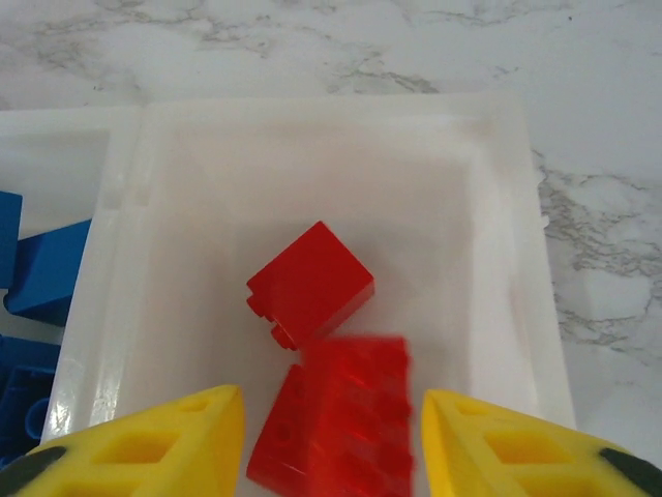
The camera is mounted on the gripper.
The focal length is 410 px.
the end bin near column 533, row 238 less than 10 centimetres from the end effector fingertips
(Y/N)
Y
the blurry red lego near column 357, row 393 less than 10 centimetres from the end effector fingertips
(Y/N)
Y
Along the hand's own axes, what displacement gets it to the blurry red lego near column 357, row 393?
0.8 centimetres right; 2.4 centimetres down; 3.0 centimetres forward
